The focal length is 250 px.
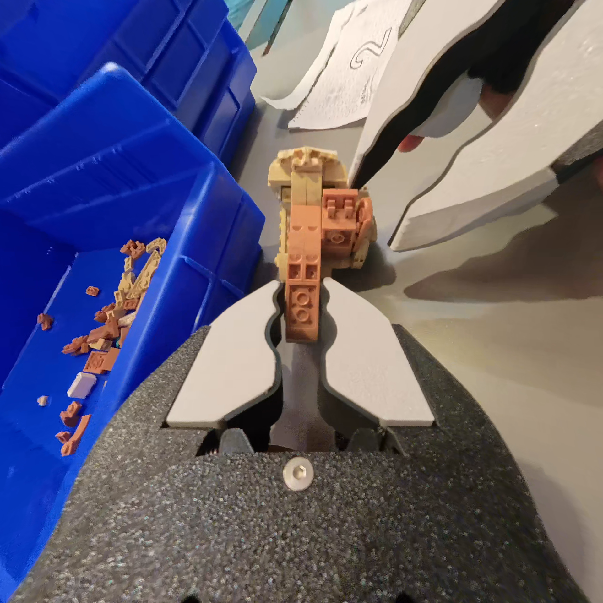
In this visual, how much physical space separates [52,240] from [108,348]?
0.649ft

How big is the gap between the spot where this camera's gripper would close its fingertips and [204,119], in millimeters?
208

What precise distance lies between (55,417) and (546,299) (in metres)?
0.335

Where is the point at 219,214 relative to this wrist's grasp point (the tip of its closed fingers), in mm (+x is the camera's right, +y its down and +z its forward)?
(-47, -41, 2)

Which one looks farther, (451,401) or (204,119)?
(204,119)

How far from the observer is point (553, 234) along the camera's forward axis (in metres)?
0.125

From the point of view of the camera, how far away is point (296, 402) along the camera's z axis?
0.151 m

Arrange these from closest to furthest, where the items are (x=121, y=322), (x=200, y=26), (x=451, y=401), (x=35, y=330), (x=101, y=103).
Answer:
(x=451, y=401) < (x=101, y=103) < (x=121, y=322) < (x=200, y=26) < (x=35, y=330)

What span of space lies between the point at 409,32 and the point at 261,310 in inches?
4.72

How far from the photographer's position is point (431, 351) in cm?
13.0

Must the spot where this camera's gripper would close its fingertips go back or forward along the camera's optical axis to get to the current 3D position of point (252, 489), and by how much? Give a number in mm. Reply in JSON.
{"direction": "back", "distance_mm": 97}

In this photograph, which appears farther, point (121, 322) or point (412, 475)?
point (121, 322)

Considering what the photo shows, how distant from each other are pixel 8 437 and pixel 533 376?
1.142ft

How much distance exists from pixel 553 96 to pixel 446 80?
44mm

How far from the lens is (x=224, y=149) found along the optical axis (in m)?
0.267

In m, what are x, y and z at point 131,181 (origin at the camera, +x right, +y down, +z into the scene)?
(-0.117, -0.082, 0.175)

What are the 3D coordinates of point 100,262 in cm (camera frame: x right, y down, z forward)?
(-21.8, -4.3, 27.5)

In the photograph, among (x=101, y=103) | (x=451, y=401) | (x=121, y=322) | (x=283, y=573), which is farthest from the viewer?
(x=121, y=322)

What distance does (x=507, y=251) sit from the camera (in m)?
0.132

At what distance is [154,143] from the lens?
14.1 centimetres

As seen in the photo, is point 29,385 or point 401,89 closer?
point 401,89

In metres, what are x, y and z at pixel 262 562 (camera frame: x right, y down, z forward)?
(-0.006, 0.041, 0.039)

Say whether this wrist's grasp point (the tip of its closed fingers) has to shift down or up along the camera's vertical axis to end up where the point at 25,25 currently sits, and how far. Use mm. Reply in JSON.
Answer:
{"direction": "up", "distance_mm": 139}

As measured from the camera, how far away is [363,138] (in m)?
0.113

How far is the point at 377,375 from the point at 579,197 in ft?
0.481

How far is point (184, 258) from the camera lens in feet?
0.415

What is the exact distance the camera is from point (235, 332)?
0.091m
